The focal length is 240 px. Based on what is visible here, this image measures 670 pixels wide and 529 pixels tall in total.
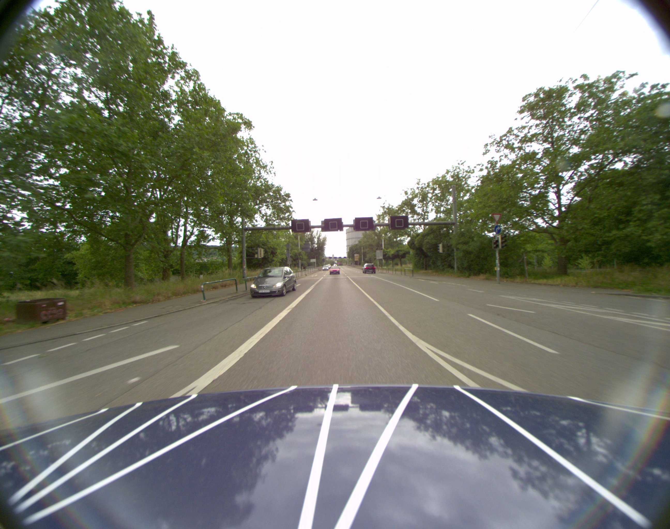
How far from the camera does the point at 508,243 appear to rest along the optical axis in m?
17.1

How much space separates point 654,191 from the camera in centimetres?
1159

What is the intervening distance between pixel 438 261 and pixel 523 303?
2059 cm

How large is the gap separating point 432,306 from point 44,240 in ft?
44.4

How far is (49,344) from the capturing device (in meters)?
6.19

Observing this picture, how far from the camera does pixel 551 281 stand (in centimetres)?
1468

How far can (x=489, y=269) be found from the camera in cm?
1878

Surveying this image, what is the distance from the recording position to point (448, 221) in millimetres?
24990

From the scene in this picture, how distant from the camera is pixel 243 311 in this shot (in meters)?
9.22

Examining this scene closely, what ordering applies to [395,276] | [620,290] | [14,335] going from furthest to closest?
[395,276] → [620,290] → [14,335]

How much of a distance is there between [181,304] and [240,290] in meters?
5.67

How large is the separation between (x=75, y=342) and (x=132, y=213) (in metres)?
6.78

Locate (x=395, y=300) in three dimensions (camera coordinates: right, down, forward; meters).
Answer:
(2.68, 1.50, 10.58)

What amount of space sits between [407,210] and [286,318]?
101ft

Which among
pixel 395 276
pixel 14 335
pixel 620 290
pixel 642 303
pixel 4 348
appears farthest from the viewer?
pixel 395 276

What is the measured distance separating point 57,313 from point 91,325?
106 cm

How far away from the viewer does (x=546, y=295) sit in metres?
11.4

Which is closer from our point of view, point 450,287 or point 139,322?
point 139,322

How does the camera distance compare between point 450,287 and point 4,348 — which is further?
point 450,287

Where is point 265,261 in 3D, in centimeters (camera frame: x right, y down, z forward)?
(-915, -75, 3040)

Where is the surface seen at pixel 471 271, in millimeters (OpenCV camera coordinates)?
(12247, 409, 21259)

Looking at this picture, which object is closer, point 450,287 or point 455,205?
point 450,287

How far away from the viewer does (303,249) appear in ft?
215
